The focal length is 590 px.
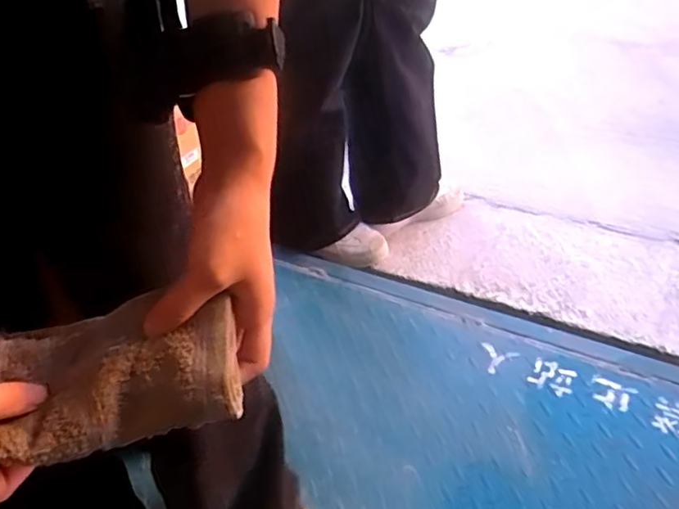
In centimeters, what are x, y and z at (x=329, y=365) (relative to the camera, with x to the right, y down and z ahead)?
(-1.7, 19.1, 101.0)

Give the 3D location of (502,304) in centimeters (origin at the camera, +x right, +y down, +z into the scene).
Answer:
(31.1, 9.6, 113.1)

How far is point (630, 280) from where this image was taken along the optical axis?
117.7 centimetres

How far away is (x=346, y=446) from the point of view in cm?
87.1

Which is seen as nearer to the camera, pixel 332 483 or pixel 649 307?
pixel 332 483

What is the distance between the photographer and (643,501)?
78.1cm

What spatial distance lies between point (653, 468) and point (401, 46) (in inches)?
31.71

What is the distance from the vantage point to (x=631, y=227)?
1.328 metres

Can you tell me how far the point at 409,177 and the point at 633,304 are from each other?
1.637 feet

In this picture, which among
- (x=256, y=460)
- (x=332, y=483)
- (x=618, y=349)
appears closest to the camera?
(x=256, y=460)

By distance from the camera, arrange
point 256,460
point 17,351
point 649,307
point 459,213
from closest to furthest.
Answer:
point 17,351 → point 256,460 → point 649,307 → point 459,213

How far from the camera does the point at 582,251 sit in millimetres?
1252

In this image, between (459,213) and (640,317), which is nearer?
(640,317)

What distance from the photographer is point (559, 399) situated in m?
0.917

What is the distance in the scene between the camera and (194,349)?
327 millimetres

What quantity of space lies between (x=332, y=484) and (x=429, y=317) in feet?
1.254

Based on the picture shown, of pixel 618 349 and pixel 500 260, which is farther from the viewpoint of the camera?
pixel 500 260

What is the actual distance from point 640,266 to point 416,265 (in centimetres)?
44.3

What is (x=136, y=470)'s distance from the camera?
62.9 centimetres

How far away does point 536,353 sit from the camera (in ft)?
3.260

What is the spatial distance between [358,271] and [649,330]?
54.0 cm

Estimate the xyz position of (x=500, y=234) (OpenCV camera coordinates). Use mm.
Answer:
(362, -45, 1335)

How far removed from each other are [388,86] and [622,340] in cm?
62.6
